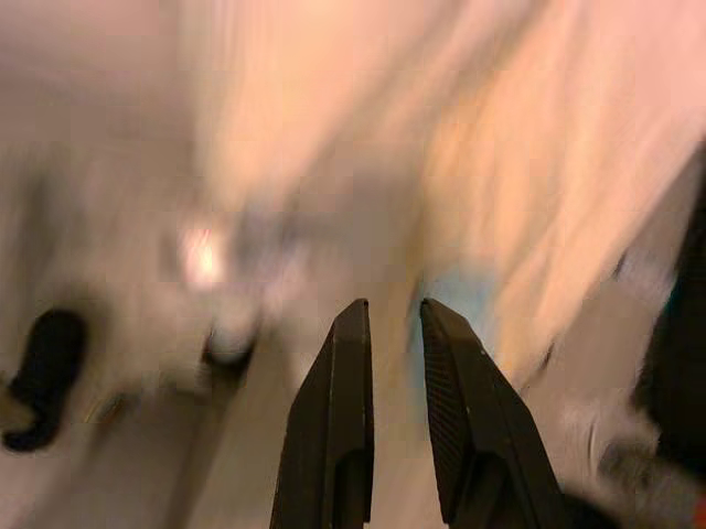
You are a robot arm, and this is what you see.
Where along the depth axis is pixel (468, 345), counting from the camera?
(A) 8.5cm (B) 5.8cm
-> (A)
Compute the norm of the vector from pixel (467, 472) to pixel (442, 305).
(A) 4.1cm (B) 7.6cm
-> (A)
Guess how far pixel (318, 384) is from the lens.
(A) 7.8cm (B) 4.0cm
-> (A)
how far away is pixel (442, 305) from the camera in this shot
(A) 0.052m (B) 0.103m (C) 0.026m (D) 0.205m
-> (B)
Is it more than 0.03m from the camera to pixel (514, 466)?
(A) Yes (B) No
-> (A)
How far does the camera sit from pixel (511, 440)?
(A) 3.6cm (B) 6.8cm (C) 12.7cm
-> (B)
